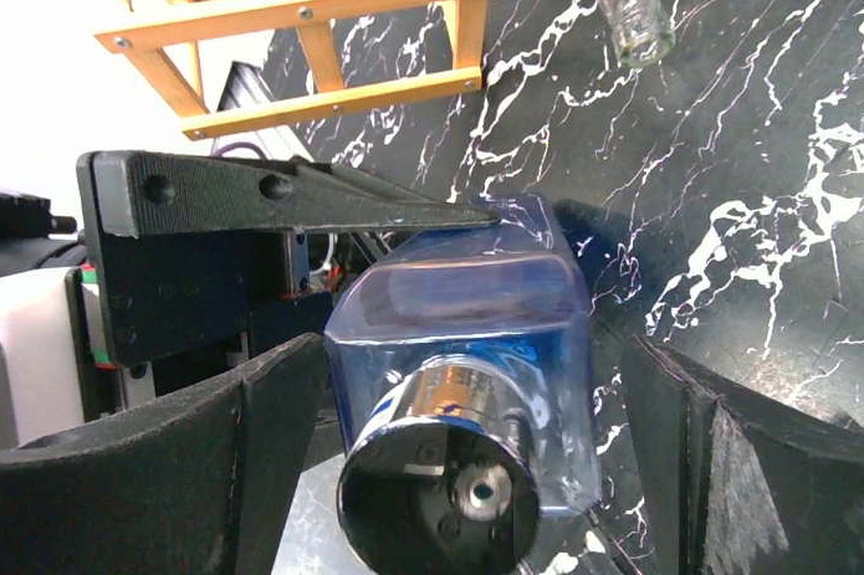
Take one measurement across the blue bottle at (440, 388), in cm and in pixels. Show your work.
True span ≈ 6.4 cm
Endpoints: (338, 396), (589, 378)
Span in pixels = sqrt((589 - 338)^2 + (396 - 378)^2) = 252 px
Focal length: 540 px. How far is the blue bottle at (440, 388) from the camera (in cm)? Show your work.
Distance = focal length * true span / span in pixels = 540 * 6.4 / 252 = 13.7 cm
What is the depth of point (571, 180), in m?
0.381
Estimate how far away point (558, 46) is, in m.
0.388
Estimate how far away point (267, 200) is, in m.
0.169
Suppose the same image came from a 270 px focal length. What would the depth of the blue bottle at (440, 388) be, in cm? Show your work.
Distance = focal length * true span / span in pixels = 270 * 6.4 / 252 = 6.9 cm
